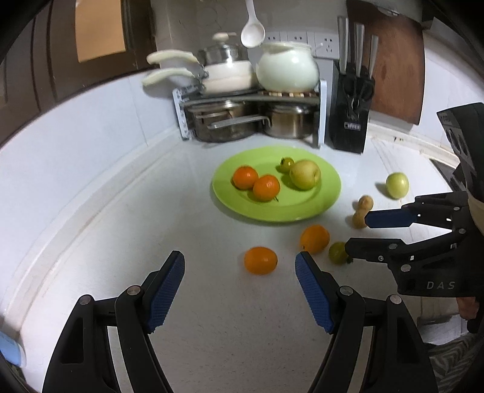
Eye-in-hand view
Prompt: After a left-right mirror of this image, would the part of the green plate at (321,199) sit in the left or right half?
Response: Left

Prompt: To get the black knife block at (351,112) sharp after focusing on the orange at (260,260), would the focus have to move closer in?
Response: No

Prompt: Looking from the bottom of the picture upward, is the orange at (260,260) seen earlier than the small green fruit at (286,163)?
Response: Yes

